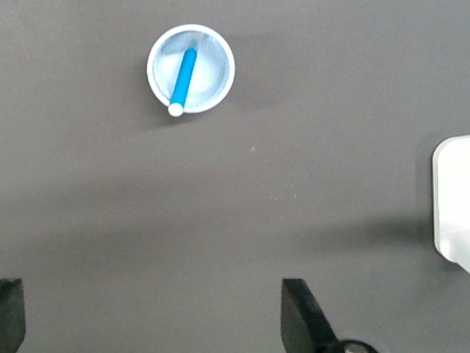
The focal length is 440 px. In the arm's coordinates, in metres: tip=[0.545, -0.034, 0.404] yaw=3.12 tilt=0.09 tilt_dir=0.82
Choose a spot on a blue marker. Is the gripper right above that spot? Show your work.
Blue marker: pixel (178, 98)
Going straight down, the gripper lands at: (179, 128)
Error right in the image ≈ 0.002 m
Error up in the image ≈ 0.048 m
Image right, in the arm's axes = (cos(yaw), sin(yaw)) = (cos(3.12), sin(3.12)) = (-1.000, 0.022)
Image up, in the arm's axes = (-sin(yaw), cos(yaw)) = (-0.022, -1.000)
Move = error right × image right + error up × image up = 0.002 × (-1.000, 0.022) + 0.048 × (-0.022, -1.000) = (-0.003, -0.048) m
New position = tip + move = (0.545, -0.034) + (-0.003, -0.048) = (0.542, -0.082) m
Length of the move = √((-0.003)² + (-0.048)²) = 0.048 m
Lined up (within 0.02 m)? 0.048 ≥ 0.02, so no
